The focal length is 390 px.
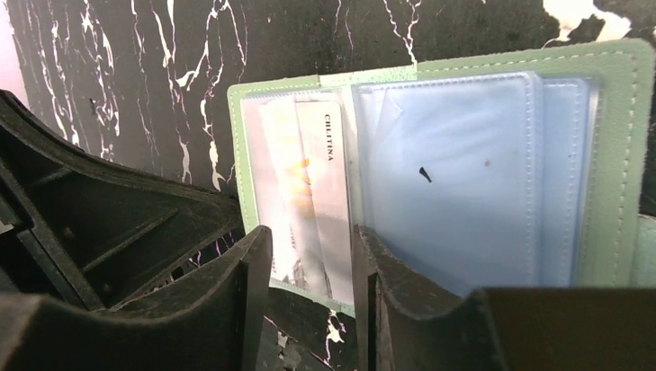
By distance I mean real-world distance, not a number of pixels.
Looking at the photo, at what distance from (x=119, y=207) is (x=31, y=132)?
0.043m

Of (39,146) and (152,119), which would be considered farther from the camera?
(152,119)

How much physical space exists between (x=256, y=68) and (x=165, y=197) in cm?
7.3

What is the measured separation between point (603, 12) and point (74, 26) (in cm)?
36.5

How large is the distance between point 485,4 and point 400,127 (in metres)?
0.042

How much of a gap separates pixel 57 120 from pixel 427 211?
17.60 inches

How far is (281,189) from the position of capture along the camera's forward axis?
17.6cm

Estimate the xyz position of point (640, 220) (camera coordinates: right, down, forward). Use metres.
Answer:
(0.078, 0.009, 0.096)

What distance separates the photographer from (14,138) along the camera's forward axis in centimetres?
14.5

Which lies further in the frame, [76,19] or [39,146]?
[76,19]

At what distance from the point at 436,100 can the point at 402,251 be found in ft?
0.176

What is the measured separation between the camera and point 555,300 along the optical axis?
33mm

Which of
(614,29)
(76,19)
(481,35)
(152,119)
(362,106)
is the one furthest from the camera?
(76,19)

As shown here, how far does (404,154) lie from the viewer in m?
0.127

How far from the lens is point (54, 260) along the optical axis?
14.8cm

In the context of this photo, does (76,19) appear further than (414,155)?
Yes

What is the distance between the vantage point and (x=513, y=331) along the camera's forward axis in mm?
31

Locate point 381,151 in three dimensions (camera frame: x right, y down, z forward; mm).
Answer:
(18, -12, 134)

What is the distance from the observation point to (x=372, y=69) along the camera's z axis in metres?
0.137

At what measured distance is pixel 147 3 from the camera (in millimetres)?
231

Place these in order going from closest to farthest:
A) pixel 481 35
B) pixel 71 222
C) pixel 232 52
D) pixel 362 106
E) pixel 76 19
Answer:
pixel 481 35 < pixel 362 106 < pixel 71 222 < pixel 232 52 < pixel 76 19

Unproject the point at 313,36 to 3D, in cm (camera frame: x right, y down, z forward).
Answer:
(-0.6, -5.8, 15.3)

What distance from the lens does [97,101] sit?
12.82 inches
